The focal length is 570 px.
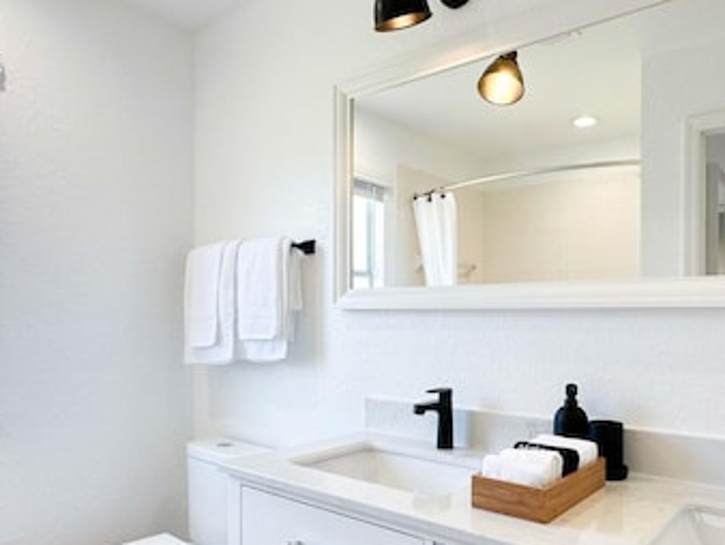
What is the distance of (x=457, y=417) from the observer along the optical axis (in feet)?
4.99

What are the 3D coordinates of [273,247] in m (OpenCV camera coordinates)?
(-0.29, -0.06, 1.99)

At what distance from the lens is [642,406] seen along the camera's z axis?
1.22 meters

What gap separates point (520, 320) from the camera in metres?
1.45

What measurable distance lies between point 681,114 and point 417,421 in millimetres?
1019

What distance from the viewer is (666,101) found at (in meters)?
1.29

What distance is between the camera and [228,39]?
2.45 m

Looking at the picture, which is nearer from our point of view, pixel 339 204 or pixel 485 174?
pixel 485 174

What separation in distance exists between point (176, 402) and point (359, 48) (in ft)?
5.05

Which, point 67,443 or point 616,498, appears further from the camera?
point 67,443

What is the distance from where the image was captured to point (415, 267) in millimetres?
1702

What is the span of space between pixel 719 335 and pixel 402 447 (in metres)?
0.84

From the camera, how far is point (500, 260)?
1503 mm

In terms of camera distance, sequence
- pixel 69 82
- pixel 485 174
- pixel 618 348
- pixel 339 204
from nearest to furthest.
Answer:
1. pixel 618 348
2. pixel 485 174
3. pixel 339 204
4. pixel 69 82

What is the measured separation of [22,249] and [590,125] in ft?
6.05

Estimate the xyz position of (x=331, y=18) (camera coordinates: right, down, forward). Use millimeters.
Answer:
(-84, -802, 2023)

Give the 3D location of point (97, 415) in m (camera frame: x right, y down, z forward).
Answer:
(-0.98, 0.55, 2.17)

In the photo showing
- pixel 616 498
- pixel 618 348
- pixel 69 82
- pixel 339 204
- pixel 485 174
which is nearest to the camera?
pixel 616 498

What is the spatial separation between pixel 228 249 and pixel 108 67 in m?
0.84

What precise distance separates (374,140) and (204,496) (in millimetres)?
1382

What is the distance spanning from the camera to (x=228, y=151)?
2402 millimetres

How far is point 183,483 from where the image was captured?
2357mm

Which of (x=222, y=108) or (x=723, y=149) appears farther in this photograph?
(x=222, y=108)
